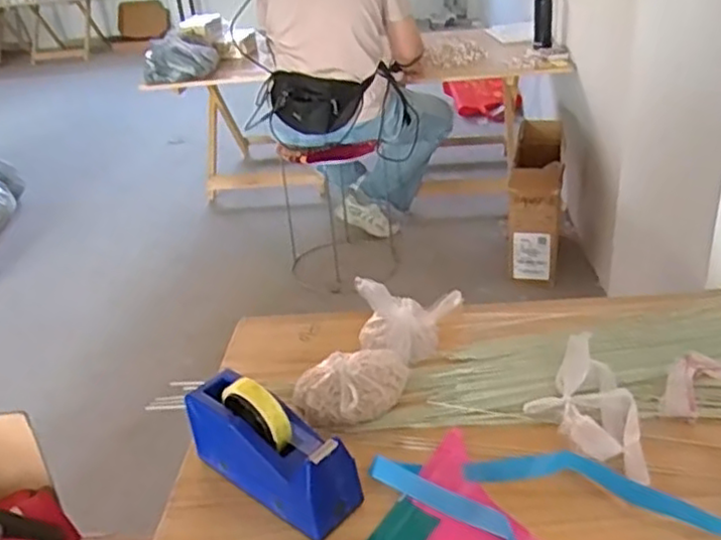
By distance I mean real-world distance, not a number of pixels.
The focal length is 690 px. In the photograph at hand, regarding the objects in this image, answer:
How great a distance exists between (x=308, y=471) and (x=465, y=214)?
208.1cm

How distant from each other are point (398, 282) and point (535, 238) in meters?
0.54

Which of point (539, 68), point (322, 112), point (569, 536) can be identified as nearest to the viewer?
point (569, 536)

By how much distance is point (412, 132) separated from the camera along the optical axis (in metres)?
2.13

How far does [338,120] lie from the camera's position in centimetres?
191.2

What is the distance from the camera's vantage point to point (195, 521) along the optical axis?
2.502 ft

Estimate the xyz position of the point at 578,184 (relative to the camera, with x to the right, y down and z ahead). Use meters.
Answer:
(0.737, -0.288, 2.330)

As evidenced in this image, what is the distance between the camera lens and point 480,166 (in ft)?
9.52

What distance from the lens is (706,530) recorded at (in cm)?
66.6

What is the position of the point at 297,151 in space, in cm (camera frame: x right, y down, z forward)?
(-18.0, -34.1, 199.8)

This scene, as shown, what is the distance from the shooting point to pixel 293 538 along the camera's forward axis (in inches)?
28.12

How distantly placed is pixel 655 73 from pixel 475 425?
709 mm

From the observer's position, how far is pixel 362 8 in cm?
181.5

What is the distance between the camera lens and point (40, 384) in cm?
186.1

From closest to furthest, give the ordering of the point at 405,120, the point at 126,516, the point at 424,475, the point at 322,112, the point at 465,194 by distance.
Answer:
the point at 424,475, the point at 126,516, the point at 322,112, the point at 405,120, the point at 465,194

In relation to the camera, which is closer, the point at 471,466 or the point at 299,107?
the point at 471,466

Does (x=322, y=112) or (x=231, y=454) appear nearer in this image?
(x=231, y=454)

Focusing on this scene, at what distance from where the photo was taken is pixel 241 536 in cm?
75.4

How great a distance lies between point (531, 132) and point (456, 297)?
51.15 inches

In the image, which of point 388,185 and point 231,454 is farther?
point 388,185

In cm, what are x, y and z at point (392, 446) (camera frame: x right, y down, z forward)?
(3.8, 20.7, 80.9)

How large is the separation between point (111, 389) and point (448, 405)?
1.32 m

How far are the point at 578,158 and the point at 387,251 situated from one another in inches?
28.09
